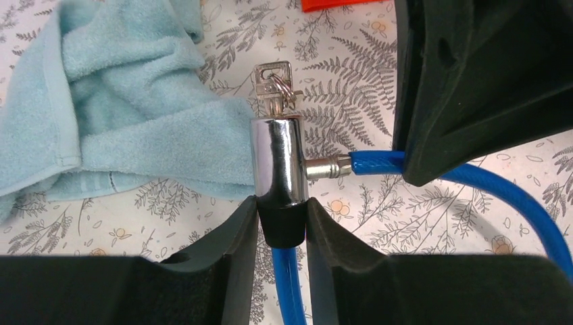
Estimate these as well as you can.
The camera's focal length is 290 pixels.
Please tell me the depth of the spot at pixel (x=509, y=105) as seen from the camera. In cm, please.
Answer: The camera depth at the spot at pixel (x=509, y=105) is 9.7 cm.
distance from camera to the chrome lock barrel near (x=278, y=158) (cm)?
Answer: The camera depth at the chrome lock barrel near (x=278, y=158) is 12.5 cm.
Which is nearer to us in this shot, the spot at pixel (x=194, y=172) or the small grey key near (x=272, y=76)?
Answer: Of the spot at pixel (x=194, y=172) and the small grey key near (x=272, y=76), the one in front from the camera's view is the small grey key near (x=272, y=76).
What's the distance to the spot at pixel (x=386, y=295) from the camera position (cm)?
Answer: In camera coordinates, the spot at pixel (x=386, y=295) has a depth of 4.0 cm.
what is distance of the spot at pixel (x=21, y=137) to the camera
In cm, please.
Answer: From the lens, the spot at pixel (x=21, y=137) is about 23.1 cm away.
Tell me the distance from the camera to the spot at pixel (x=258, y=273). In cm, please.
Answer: The spot at pixel (x=258, y=273) sits 23.8 cm from the camera.
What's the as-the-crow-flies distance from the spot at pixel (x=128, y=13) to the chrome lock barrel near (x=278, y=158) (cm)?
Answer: In the real scene, the spot at pixel (x=128, y=13) and the chrome lock barrel near (x=278, y=158) are separated by 21.5 cm, point to point.
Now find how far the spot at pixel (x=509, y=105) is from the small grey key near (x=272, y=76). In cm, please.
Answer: A straight line from the small grey key near (x=272, y=76) to the spot at pixel (x=509, y=105) would be 9.1 cm long.
